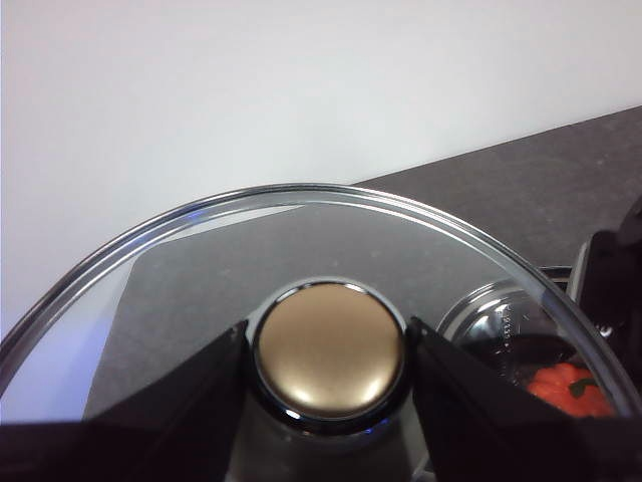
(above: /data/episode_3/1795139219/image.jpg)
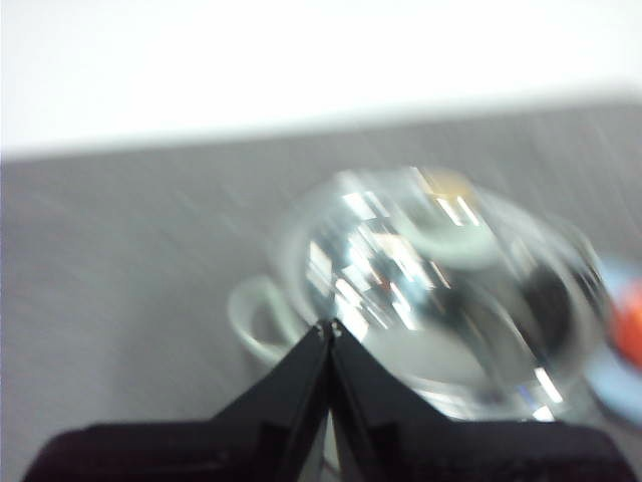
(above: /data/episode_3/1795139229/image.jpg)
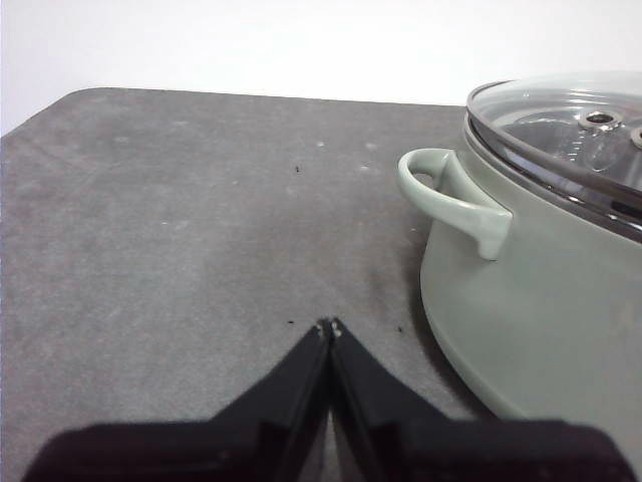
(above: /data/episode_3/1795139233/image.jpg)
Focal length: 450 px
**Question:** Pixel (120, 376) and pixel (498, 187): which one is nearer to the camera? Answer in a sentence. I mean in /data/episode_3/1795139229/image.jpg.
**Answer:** Of pixel (120, 376) and pixel (498, 187), nearest the camera position is pixel (120, 376).

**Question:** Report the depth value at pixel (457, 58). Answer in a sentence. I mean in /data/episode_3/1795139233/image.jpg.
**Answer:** From where the picture was taken, pixel (457, 58) is about 725 millimetres away.

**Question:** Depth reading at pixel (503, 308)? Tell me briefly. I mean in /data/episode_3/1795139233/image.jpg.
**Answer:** In camera coordinates, pixel (503, 308) has a depth of 210 millimetres.

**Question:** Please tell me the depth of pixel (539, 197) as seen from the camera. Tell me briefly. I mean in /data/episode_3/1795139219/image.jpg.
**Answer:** The image puts pixel (539, 197) at a depth of 731 millimetres.

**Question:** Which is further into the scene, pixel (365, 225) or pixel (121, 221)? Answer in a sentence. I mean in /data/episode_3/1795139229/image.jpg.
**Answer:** Between pixel (365, 225) and pixel (121, 221), the object deeper in the scene is pixel (121, 221).

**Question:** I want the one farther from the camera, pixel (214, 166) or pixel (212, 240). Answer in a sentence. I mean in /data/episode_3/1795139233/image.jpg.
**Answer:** Seen from the camera, of pixel (214, 166) and pixel (212, 240) the further one is pixel (214, 166).

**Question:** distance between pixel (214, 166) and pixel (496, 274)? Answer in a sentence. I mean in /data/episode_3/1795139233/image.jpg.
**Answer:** A string stretched from pixel (214, 166) to pixel (496, 274) would measure 371 millimetres.

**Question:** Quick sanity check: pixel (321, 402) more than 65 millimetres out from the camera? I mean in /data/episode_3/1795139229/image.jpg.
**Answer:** Yes

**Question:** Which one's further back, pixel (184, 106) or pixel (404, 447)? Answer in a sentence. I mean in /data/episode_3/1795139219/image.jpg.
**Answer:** Between pixel (404, 447) and pixel (184, 106), the one that lies farther from the camera is pixel (184, 106).

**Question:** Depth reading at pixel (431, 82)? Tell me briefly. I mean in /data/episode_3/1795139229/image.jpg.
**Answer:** Pixel (431, 82) sits 869 millimetres from the camera.

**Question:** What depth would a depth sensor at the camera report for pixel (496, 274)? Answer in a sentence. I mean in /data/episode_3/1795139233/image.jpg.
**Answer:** Relative to the camera, pixel (496, 274) sits at a depth of 209 millimetres.

